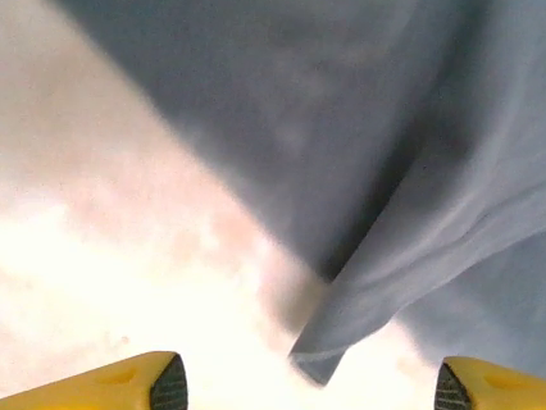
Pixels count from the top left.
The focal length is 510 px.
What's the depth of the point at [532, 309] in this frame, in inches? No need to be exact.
The point at [532, 309] sits about 9 in away.

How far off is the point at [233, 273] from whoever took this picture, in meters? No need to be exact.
Roughly 0.17 m from the viewpoint.

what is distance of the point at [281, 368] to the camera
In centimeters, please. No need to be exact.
The point at [281, 368] sits about 19 cm away.

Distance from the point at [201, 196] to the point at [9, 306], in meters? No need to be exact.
Estimated: 0.06 m.

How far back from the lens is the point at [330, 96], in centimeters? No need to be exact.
It's about 16 cm away.

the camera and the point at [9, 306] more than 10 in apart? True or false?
False.

